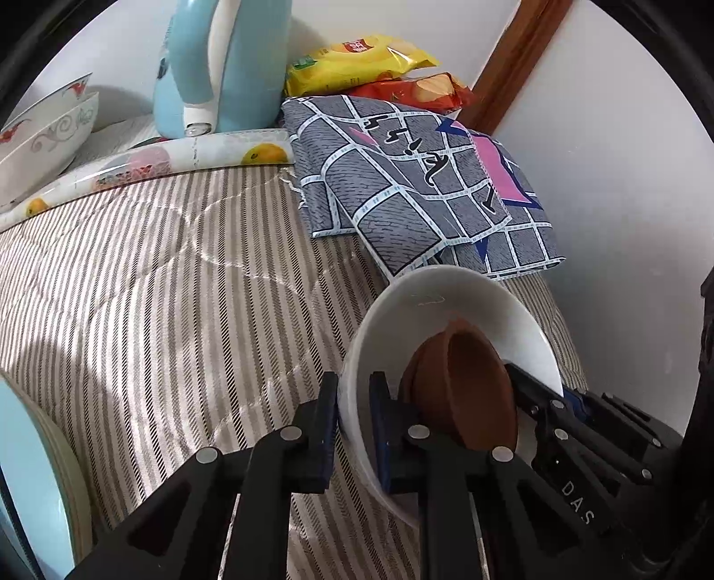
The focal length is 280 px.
1. Find the depth of point (488, 438). (Unit: cm) Leave out the unit.
11.1
2. Work out how much farther point (458, 168) lies from the camera than point (149, 468) does. (Unit: cm) Leave out the unit.
12.7
3. Is point (240, 344) less than 22 centimeters away from where the picture was taken?
yes
4. distance point (149, 468) and point (458, 168)
(Unit: cm) Leave out the unit.
32.0
5. Assess if point (385, 114) is at a larger distance from the camera than point (503, 414).
yes
